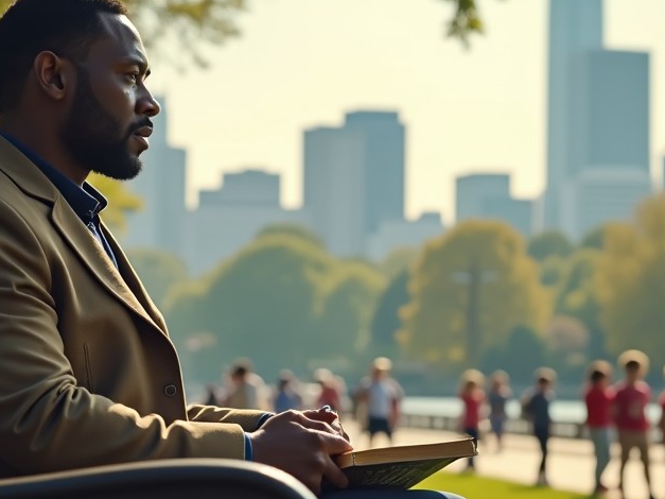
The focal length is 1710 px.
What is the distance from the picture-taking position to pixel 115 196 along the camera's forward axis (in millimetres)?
35711

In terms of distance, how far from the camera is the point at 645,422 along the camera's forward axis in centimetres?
2177

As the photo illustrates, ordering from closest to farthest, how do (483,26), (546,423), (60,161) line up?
1. (60,161)
2. (483,26)
3. (546,423)

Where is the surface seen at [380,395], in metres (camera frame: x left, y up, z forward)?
(-0.80, -2.44, 28.64)

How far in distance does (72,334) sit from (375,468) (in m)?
0.61

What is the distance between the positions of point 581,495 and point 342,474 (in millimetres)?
20282

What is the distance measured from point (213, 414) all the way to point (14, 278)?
964 mm

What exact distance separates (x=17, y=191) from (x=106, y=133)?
0.29m

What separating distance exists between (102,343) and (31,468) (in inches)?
12.8

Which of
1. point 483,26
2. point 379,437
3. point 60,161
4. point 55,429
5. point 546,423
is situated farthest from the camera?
point 379,437

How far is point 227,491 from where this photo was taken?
2.56 metres

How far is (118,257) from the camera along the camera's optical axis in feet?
12.1

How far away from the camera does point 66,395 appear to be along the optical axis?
291 centimetres

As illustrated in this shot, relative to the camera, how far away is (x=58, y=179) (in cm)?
338

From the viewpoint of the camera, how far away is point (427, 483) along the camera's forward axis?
859 inches

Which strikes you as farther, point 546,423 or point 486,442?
point 486,442

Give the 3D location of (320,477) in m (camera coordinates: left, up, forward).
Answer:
(0.02, -0.42, 3.16)

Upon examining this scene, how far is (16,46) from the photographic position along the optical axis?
337cm

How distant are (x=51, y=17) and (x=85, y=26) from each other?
0.07 metres

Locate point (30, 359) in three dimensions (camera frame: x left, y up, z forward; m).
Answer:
(0.52, -0.19, 2.90)

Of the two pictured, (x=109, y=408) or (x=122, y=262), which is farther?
(x=122, y=262)

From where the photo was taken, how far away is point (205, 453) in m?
3.04

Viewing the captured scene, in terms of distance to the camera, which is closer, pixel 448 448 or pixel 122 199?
pixel 448 448
